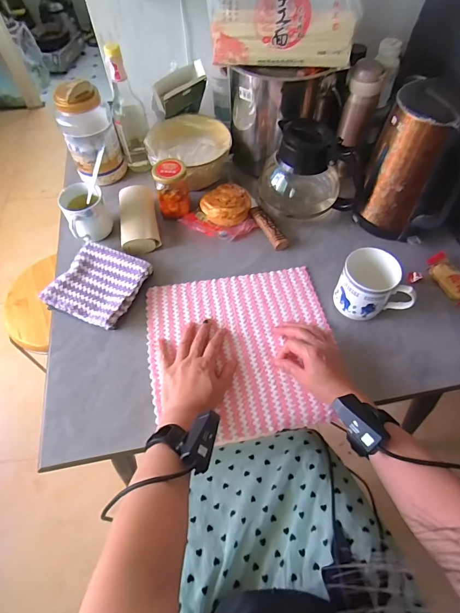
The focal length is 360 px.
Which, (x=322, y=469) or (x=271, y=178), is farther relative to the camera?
(x=271, y=178)

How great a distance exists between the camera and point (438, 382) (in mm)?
564

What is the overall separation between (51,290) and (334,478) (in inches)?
22.48

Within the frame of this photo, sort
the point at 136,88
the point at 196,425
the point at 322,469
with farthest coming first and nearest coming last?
the point at 136,88 → the point at 322,469 → the point at 196,425

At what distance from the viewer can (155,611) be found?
0.871 ft

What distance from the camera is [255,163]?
79.2cm

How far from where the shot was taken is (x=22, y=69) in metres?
1.832

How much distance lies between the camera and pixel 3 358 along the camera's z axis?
1.247 meters

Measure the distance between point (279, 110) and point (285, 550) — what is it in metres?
0.755

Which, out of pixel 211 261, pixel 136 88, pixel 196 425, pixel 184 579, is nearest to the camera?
pixel 196 425

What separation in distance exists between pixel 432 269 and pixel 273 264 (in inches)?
11.23

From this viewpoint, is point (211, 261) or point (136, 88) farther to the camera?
point (136, 88)

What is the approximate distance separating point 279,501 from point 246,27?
2.517 ft

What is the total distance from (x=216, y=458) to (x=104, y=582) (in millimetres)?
387

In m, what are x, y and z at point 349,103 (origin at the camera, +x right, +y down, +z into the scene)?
(0.223, -0.377, 0.666)

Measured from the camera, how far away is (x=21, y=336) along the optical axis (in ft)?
2.616

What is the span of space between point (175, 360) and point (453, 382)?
0.440 metres

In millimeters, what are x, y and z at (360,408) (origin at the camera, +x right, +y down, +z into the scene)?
(161, 126, 442)

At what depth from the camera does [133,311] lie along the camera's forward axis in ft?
2.070

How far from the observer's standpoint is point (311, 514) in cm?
55.3

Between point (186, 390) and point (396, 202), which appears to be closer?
point (186, 390)

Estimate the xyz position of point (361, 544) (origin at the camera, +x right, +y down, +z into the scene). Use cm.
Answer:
(18.6, 33.6, 50.6)

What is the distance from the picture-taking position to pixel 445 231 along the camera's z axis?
2.308ft
